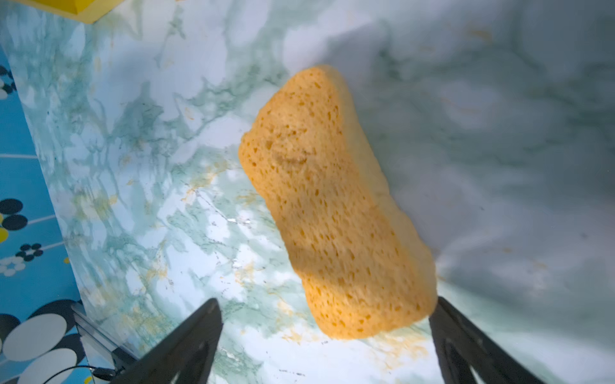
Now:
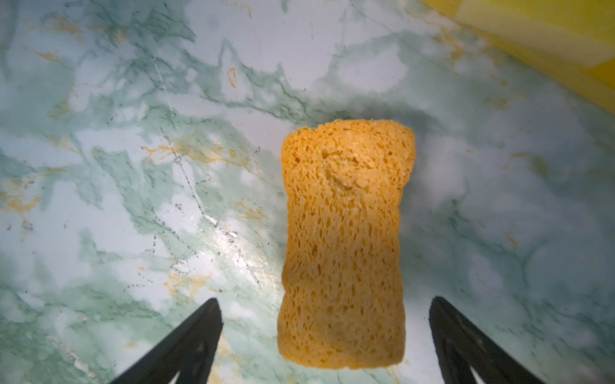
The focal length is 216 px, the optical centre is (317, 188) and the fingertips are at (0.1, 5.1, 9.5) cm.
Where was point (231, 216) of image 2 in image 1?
[239, 209]
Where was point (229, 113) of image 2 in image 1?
[200, 139]
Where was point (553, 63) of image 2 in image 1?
out of view
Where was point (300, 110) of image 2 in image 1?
[229, 97]
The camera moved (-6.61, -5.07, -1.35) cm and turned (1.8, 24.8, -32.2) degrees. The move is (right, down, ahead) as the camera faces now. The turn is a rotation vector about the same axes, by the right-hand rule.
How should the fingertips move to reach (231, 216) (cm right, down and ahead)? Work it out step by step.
In image 1: (239, 209)
Lens distortion: small
Without the rotation = (239, 209) rotated by (-1.8, -24.8, 32.2) degrees = (108, 133)
Shift in x = 108 - 231 = -123 px
Pixels from centre = 108 - 317 = -209 px
Depth = (focal length * move right - pixels from centre * move ahead) / shift = (216 * (-6.61) - (-209) * (-1.35)) / (-123) = (-1427.76 - 282.15) / (-123) = -1709.91 / (-123) = 13.9 cm
Right of the camera = (x - centre x) * depth / focal length = (231 - 317) * 13.9 / 216 = -5.5 cm
Down from the camera = (y - centre y) * depth / focal length = (216 - 188) * 13.9 / 216 = 1.8 cm
From the fingertips = (right, down, depth) - fingertips = (-5.5, 1.8, 13.9) - (0.1, 5.1, 9.5) = (-5.6, -3.3, 4.4) cm
Between the fingers? no
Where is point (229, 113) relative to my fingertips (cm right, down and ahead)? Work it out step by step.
In image 1: (200, 139)
Lens distortion: small
Without the rotation = (200, 139) rotated by (-1.8, -24.8, 32.2) degrees = (110, 22)
Shift in x = 110 - 229 = -119 px
Pixels from centre = 110 - 317 = -207 px
Depth = (focal length * move right - pixels from centre * move ahead) / shift = (216 * (-6.61) - (-207) * (-1.35)) / (-119) = (-1427.76 - 279.45) / (-119) = -1707.21 / (-119) = 14.3 cm
Right of the camera: about -5.9 cm
Down from the camera: about -4.7 cm
From the fingertips = (right, down, depth) - fingertips = (-5.9, -4.7, 14.3) - (0.1, 5.1, 9.5) = (-6.0, -9.8, 4.8) cm
Between the fingers? no
